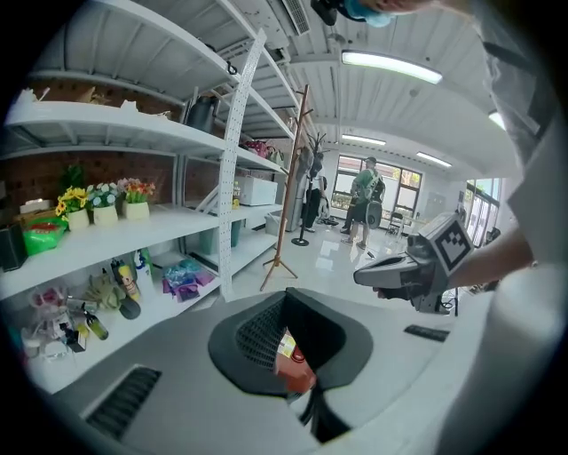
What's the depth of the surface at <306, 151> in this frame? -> 92.2cm from the camera.
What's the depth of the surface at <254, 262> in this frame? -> 144.7cm from the camera.
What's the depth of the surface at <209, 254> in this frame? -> 105.3cm from the camera.
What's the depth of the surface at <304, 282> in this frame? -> 123.6cm from the camera.
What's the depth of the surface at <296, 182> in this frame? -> 234.1cm from the camera.
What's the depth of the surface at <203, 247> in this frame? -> 103.9cm from the camera.
